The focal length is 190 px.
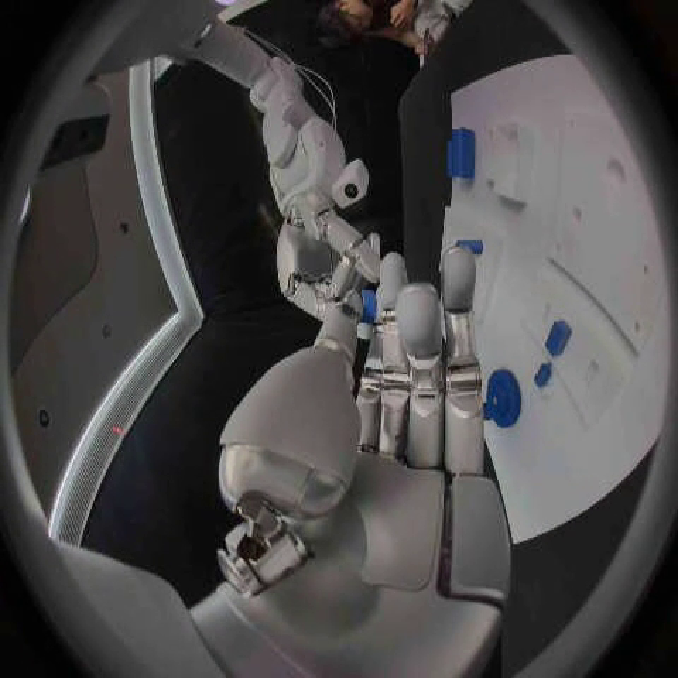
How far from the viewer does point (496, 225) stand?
0.593 ft

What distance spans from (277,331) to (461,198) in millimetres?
1300

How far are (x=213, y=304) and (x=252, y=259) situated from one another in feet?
2.621

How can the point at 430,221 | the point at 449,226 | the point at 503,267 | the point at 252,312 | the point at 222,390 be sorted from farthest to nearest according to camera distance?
the point at 252,312, the point at 222,390, the point at 430,221, the point at 449,226, the point at 503,267

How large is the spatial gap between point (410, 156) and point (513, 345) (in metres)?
0.515

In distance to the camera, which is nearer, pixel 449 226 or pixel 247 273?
pixel 449 226

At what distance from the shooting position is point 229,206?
998 mm

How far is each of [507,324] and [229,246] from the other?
1.538 meters

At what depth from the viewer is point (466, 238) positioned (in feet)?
0.808

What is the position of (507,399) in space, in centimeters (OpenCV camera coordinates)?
(20.3, 6.0, 17.8)

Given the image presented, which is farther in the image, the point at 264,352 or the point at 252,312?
the point at 252,312

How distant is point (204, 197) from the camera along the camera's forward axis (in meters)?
0.982

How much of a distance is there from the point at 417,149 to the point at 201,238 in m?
1.586

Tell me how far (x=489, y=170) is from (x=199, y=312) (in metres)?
2.401

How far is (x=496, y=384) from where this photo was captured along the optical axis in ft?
0.658

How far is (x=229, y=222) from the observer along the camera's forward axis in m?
1.069

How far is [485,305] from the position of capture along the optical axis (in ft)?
0.768

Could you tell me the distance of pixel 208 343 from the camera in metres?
1.444

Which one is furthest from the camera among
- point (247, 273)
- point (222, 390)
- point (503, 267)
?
point (247, 273)

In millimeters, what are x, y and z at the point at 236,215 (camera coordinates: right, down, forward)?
(-691, -639, 1029)

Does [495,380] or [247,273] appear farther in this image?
[247,273]

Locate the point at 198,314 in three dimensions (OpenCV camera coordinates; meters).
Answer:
(-1.613, -0.211, 1.763)

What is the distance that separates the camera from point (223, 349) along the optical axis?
52.95 inches
